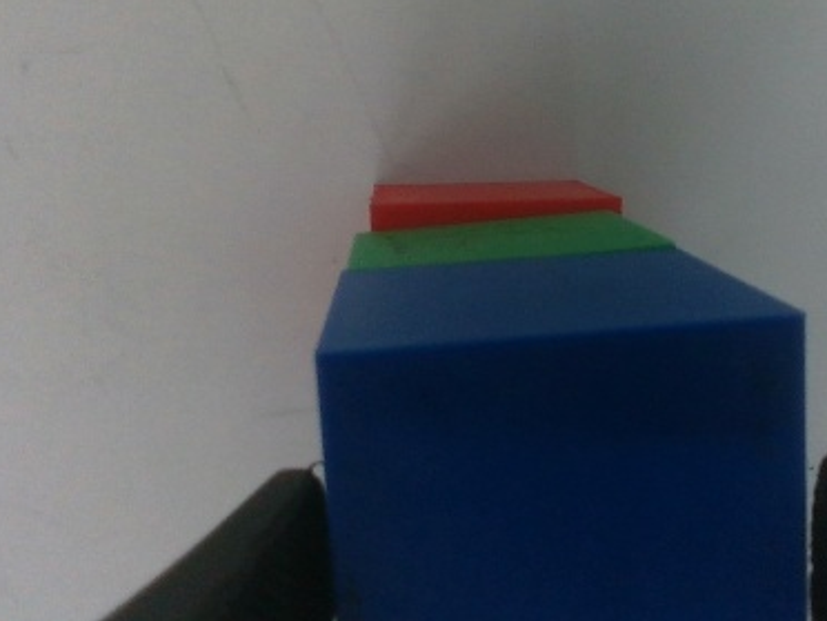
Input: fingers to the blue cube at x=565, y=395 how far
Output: ~1.9 cm
